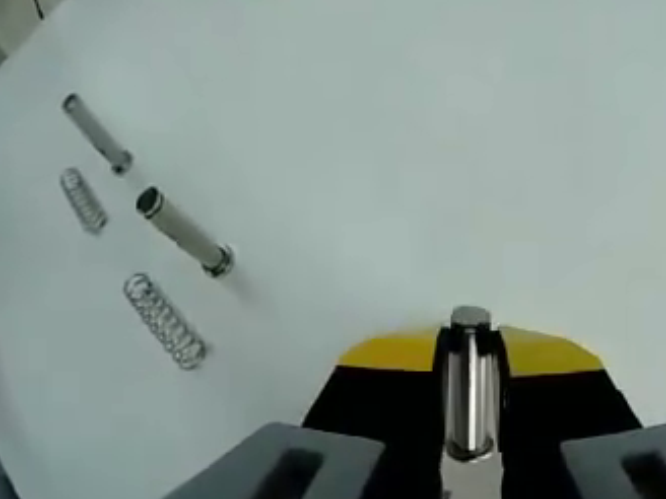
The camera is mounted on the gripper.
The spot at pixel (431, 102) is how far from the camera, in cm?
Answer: 21.8
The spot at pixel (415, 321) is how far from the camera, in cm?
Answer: 17.0
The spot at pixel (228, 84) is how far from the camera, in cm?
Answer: 26.4
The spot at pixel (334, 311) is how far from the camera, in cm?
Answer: 18.1
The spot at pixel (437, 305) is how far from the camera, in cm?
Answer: 17.1
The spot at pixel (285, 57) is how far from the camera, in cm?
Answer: 26.4
